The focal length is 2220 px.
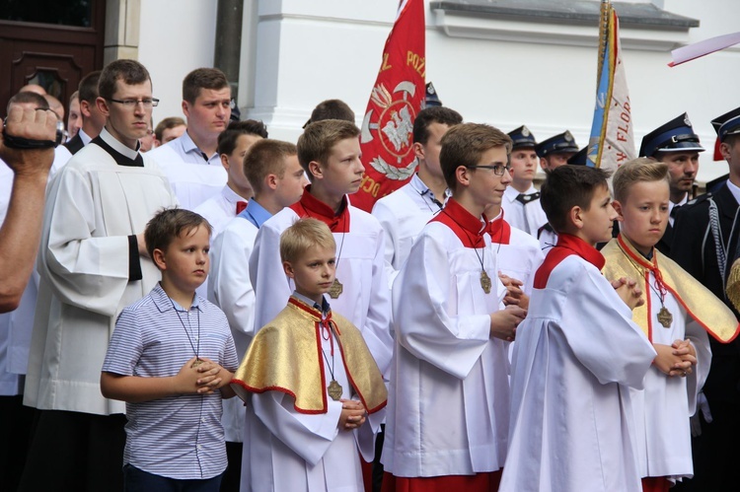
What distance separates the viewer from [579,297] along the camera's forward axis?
9.14m

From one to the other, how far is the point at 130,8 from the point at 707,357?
9388 mm

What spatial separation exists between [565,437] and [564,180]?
114 cm

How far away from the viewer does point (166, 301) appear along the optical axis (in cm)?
901

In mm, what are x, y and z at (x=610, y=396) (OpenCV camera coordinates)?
(1002, 630, 9283)

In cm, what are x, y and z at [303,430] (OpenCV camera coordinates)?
(-27, 74, 894)

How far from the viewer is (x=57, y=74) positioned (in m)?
19.6

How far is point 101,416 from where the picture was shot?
10.4 meters

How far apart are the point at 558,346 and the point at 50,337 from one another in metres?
2.62

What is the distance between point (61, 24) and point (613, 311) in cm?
1133

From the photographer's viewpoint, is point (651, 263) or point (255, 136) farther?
point (255, 136)

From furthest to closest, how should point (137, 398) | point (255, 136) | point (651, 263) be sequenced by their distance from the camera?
point (255, 136), point (651, 263), point (137, 398)

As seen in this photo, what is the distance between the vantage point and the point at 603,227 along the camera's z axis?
31.4 ft

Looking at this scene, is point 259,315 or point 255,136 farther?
point 255,136

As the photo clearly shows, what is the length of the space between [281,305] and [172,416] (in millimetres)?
1203

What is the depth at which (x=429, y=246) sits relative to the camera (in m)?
9.43

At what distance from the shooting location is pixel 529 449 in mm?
9263

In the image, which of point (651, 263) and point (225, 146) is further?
point (225, 146)

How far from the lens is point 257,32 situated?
18.6 m

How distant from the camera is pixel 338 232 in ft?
33.1

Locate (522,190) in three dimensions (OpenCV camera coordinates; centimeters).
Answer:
(112, -41, 1638)

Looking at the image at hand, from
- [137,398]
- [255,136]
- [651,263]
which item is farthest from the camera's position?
[255,136]

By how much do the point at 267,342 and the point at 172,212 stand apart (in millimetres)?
724
